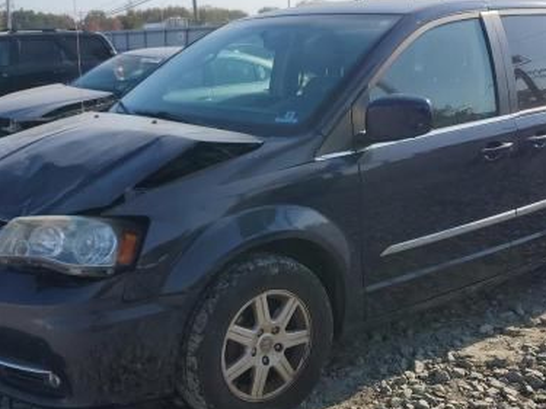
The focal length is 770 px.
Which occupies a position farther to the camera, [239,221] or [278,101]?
[278,101]

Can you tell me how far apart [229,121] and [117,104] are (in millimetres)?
978

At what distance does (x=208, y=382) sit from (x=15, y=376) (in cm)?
75

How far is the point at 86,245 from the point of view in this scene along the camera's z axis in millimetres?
2950

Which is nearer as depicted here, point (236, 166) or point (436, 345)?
point (236, 166)

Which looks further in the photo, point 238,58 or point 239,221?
point 238,58

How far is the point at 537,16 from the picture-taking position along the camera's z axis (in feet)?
15.1

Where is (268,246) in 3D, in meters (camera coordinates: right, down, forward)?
(-0.02, 0.18, 3.30)

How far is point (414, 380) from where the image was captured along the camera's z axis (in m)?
3.82

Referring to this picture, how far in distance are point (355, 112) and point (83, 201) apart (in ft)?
4.28

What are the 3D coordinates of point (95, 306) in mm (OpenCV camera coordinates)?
(-657, 377, 2885)

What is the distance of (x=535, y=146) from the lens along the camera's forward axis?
4.35 metres

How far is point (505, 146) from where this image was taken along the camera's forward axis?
4173mm

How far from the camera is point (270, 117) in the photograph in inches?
143

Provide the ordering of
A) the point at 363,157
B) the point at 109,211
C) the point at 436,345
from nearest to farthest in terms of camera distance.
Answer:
1. the point at 109,211
2. the point at 363,157
3. the point at 436,345

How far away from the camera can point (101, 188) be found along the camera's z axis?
3.07 metres

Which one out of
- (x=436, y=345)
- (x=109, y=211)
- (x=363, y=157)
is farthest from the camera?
(x=436, y=345)

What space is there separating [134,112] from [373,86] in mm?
1309

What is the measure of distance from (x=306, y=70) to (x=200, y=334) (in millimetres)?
1510

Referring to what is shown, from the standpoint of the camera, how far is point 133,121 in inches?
152

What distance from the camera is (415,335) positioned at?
4.35 meters

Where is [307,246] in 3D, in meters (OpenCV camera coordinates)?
(0.16, 0.19, 3.44)

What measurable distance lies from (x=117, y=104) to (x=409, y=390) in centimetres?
224
